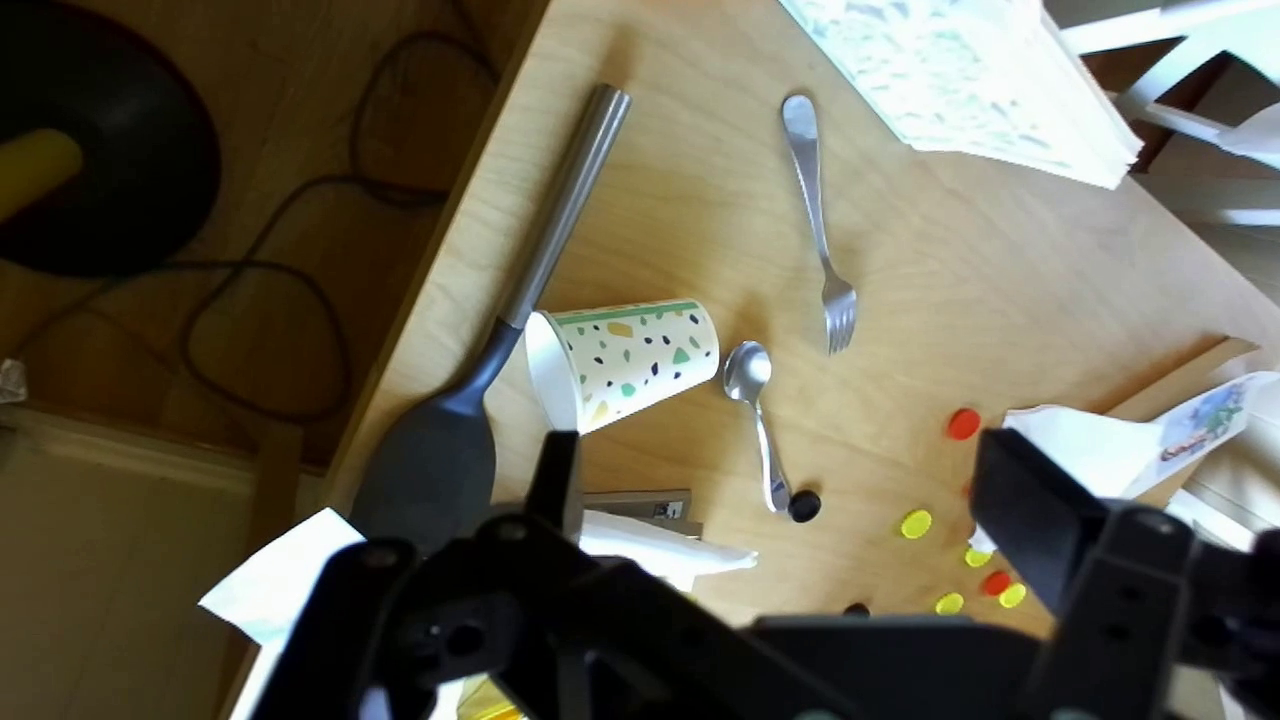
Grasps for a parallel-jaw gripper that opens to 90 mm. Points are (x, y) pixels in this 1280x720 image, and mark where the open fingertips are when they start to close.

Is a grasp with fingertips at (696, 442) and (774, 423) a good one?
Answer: No

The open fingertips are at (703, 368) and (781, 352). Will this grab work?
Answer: Yes

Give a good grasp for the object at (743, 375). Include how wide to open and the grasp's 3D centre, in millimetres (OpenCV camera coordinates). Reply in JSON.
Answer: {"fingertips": [[707, 381], [775, 374]], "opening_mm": 59, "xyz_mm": [75, 10, 570]}

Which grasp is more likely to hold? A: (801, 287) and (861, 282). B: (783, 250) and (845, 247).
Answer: A

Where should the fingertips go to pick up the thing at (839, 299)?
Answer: [[794, 317], [867, 293]]

